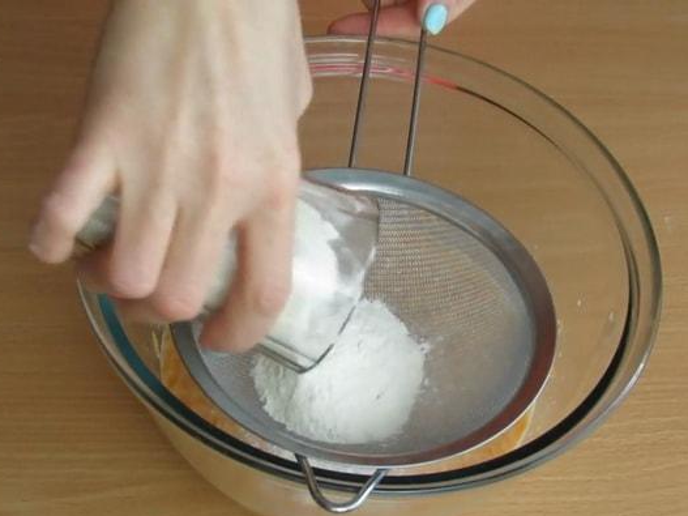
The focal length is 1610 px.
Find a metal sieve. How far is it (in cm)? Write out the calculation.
Position in the image: (440, 310)
Edge pixels: (242, 425), (537, 268)
Apparent span = sqrt((537 - 242)^2 + (425 - 268)^2) = 334 px
Actual span: about 14.4 cm
Distance from the camera = focal length * actual span / apparent span = 1610 * 14.4 / 334 = 69.4 cm
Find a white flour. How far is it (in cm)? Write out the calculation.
Position in the image: (350, 382)
Edge pixels: (272, 417), (426, 348)
Apparent span = sqrt((426 - 272)^2 + (417 - 348)^2) = 169 px
Actual span: about 6.8 cm
Distance from the camera = focal length * actual span / apparent span = 1610 * 6.8 / 169 = 64.8 cm
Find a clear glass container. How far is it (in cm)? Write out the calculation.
Position in the image: (513, 190)
Edge pixels: (243, 503), (588, 131)
Apparent span = sqrt((588 - 243)^2 + (503 - 131)^2) = 507 px
Actual span: about 22.0 cm
Distance from the camera = focal length * actual span / apparent span = 1610 * 22.0 / 507 = 69.9 cm
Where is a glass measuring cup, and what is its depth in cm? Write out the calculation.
Position in the image: (312, 269)
Edge pixels: (80, 248), (364, 274)
Apparent span = sqrt((364 - 80)^2 + (274 - 248)^2) = 285 px
Actual span: about 10.6 cm
Distance from the camera = focal length * actual span / apparent span = 1610 * 10.6 / 285 = 59.9 cm
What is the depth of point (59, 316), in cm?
69.7
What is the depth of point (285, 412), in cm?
64.1
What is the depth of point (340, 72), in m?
0.745
